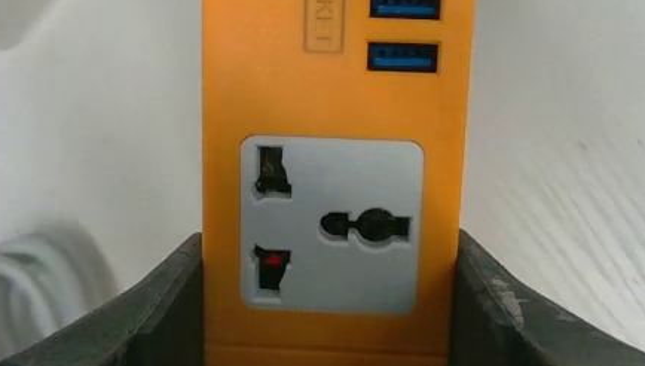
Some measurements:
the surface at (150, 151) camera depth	25.8 centimetres
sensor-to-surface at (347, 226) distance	12.0 centimetres
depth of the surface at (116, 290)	25.4 centimetres
